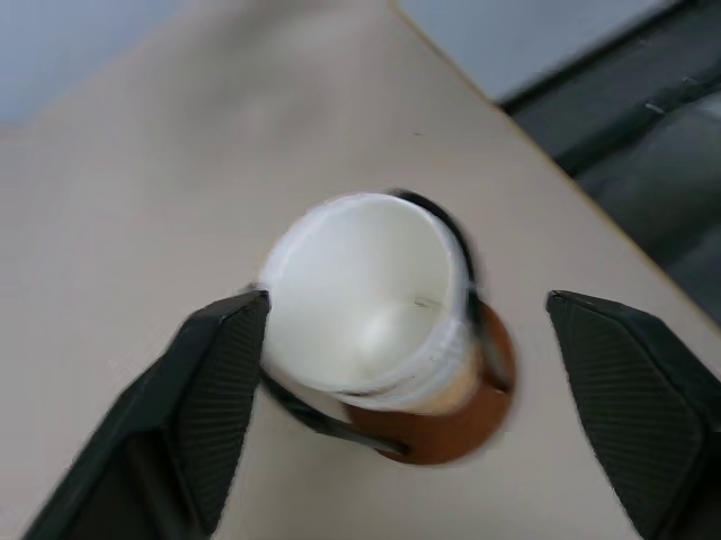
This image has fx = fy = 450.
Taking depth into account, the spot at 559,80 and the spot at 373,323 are 102.4cm apart.
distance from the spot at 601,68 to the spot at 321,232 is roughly 106.5cm
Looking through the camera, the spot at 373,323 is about 21.2cm away.
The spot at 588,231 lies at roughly 25.6cm from the camera.
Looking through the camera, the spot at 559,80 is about 100.7cm away.
